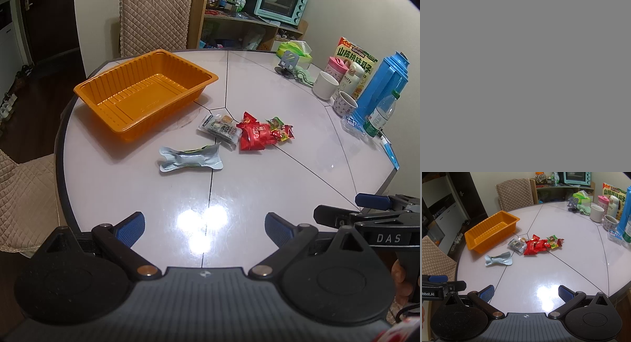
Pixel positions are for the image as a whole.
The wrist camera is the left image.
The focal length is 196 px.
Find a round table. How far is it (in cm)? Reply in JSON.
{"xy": [263, 189], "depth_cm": 35.7}
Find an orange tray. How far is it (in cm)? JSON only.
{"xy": [147, 92], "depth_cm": 45.9}
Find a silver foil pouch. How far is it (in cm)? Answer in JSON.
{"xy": [190, 159], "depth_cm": 34.2}
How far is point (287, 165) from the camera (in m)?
0.40
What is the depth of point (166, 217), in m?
0.30
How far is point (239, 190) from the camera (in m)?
0.35
